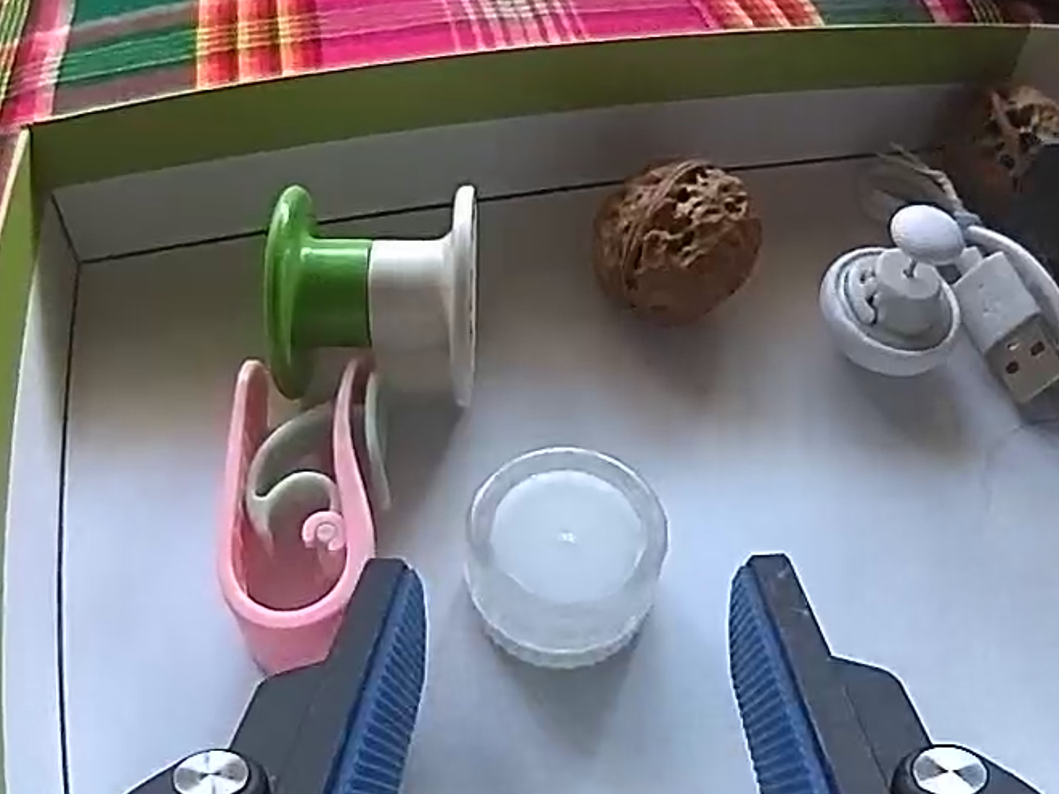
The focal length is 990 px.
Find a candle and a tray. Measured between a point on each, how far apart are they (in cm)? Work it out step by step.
Candle: pixel (568, 552), depth ≈ 12.8 cm
Tray: pixel (1054, 621), depth ≈ 14.4 cm
Gap in the image plane ≈ 8.2 cm
Depth gap = 14.4 - 12.8 = 1.6 cm
Total distance = √(gap in the image plane² + depth gap²) = √(8.2² + 1.6²) = 8.4 cm
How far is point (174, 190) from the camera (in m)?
0.169
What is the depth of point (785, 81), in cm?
18.8
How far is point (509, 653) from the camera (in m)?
0.135
